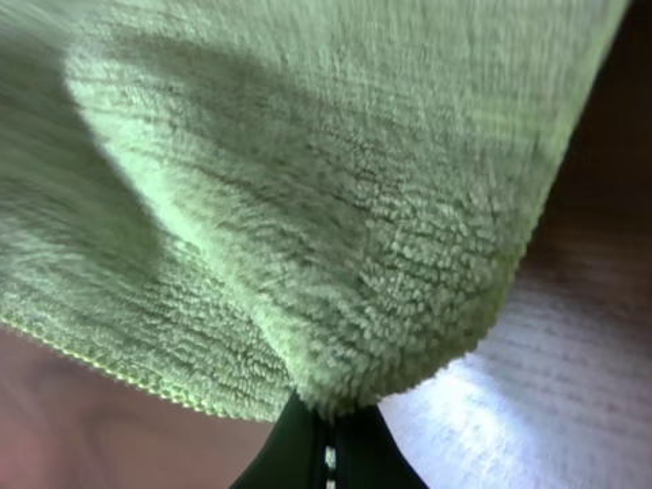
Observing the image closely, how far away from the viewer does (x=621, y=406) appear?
11.2 centimetres

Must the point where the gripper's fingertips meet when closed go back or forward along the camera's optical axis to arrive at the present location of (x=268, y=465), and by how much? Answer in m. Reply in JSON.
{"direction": "back", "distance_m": 0.037}

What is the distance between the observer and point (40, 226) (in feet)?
0.592

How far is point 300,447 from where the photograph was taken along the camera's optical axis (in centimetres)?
6.2

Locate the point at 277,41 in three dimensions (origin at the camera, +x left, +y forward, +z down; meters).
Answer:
(0.016, 0.150, -0.069)

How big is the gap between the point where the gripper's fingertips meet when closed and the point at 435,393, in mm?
61

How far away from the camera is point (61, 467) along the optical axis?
0.334m

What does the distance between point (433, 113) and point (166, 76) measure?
0.345ft

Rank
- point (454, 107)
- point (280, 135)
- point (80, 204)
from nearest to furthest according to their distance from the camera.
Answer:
point (454, 107) < point (280, 135) < point (80, 204)

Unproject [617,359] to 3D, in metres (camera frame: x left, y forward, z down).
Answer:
(-0.075, 0.112, 0.029)

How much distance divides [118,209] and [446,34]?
134mm

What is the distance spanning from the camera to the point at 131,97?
0.572 feet

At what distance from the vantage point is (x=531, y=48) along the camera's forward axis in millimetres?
113

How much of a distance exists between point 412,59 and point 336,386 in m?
0.096

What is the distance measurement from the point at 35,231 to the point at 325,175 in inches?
5.04

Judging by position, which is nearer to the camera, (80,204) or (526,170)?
(526,170)

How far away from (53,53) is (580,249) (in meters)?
0.225

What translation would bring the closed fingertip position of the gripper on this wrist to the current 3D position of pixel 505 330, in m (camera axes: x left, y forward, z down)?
(-0.052, 0.032, -0.009)

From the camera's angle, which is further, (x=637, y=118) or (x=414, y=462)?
(x=414, y=462)

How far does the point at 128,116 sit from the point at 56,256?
6.3 cm

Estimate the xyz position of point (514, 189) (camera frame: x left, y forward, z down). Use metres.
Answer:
(-0.051, 0.118, -0.015)

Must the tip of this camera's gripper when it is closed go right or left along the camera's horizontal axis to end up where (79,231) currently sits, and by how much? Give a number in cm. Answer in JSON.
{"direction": "left", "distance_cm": 9.8}

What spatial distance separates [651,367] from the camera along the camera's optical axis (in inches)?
4.23

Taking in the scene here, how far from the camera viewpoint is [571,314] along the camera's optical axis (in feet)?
0.383

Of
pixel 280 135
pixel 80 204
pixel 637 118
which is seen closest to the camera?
pixel 637 118

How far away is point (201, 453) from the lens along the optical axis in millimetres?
224

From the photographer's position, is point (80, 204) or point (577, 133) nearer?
point (577, 133)
